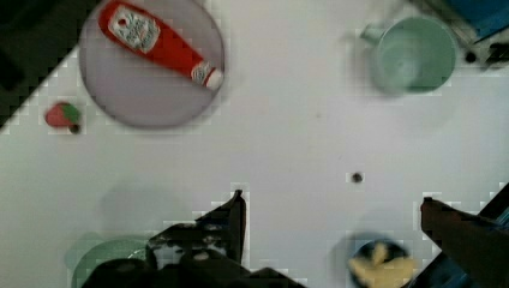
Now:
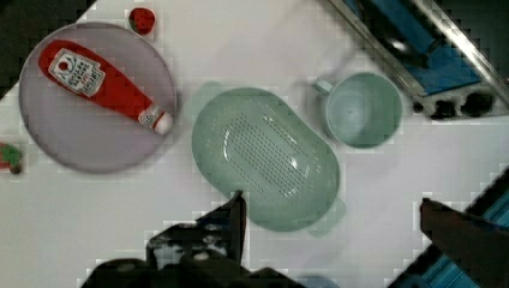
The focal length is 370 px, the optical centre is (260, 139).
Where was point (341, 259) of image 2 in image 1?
out of view
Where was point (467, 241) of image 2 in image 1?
on the gripper
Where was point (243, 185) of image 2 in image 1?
hidden
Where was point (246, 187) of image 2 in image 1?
hidden
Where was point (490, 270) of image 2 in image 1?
on the gripper
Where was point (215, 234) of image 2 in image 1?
on the gripper
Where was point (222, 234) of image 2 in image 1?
on the gripper
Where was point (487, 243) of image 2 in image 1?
on the gripper
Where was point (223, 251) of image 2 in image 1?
on the gripper
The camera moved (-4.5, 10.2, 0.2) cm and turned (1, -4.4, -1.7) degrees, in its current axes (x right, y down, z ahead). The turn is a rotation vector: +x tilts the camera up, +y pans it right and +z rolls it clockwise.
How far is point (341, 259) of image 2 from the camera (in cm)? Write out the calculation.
Match in image 1: out of view, so can't triangulate
Estimated depth ≈ 63.5 cm
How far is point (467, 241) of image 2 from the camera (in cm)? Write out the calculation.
Match in image 1: it moves with the camera, so can't triangulate
Estimated depth ≈ 13.4 cm
